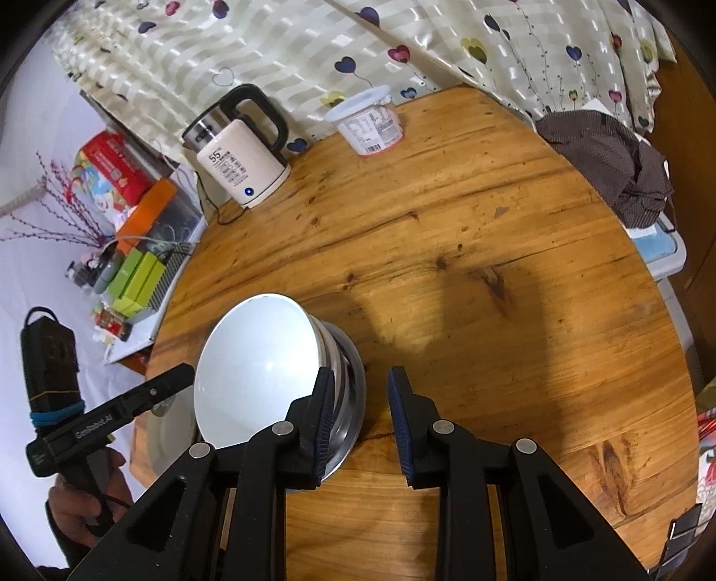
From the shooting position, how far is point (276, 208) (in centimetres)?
46.6

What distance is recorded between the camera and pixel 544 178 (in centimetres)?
20.6

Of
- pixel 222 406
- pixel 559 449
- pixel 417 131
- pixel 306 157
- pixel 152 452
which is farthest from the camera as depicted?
pixel 306 157

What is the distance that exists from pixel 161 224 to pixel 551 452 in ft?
3.204

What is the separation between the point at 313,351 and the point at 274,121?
0.502 m

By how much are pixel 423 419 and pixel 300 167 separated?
0.577m

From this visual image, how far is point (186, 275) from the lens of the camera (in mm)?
567

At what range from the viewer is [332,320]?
0.821 ft

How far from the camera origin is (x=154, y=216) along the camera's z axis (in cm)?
62.9

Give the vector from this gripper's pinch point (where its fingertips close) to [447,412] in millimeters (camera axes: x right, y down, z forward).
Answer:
(56, 33, 30)

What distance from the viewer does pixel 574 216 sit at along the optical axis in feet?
0.563

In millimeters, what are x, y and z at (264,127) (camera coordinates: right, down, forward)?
(-204, -388, 491)

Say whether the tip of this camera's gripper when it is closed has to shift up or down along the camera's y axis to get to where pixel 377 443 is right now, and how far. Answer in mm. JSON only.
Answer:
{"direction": "down", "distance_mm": 59}

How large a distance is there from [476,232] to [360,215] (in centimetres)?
14.6

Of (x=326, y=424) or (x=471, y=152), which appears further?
(x=471, y=152)

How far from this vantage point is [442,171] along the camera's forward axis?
0.936 feet

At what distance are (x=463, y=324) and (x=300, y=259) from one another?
216 millimetres

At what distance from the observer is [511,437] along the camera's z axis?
12.9 centimetres

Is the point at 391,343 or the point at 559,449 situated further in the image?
the point at 391,343

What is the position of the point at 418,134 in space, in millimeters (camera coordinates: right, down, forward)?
(96, -268, 368)

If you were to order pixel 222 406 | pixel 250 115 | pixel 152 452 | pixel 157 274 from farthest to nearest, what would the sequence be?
1. pixel 157 274
2. pixel 250 115
3. pixel 152 452
4. pixel 222 406

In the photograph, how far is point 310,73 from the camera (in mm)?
465

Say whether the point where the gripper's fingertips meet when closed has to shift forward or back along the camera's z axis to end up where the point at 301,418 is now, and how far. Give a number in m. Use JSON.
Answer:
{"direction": "back", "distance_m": 0.044}

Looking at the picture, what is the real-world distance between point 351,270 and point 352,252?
0.025 metres

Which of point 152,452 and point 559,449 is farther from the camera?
point 152,452

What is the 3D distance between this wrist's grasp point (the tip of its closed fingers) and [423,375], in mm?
69

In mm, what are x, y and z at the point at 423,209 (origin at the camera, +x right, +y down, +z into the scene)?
(68, -98, 267)
